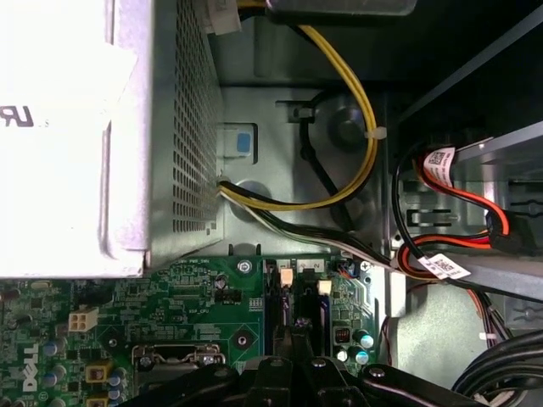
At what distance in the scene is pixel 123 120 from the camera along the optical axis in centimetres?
6.1

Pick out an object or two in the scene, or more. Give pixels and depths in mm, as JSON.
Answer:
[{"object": "power supply", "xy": [77, 127], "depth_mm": 60}]

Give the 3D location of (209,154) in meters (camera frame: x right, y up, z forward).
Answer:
(-0.027, 0.024, 0.150)

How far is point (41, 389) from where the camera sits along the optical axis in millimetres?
191

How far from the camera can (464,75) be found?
14.5cm

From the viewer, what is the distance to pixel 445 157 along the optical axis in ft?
0.488

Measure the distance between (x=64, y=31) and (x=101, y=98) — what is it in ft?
0.047

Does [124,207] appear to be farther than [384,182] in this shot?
No

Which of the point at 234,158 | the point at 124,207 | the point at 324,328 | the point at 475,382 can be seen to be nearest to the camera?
the point at 124,207

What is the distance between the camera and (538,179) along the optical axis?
213 millimetres

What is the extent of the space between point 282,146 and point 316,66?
0.052 meters

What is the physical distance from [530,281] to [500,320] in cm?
8.3

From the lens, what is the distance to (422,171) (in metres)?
0.164

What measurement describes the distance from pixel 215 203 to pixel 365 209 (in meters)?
0.101

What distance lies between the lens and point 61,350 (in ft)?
0.631

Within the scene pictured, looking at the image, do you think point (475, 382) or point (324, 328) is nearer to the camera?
point (475, 382)

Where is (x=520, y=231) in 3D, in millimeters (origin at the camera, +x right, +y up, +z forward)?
(99, -9, 132)

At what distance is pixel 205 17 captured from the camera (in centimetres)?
12.6
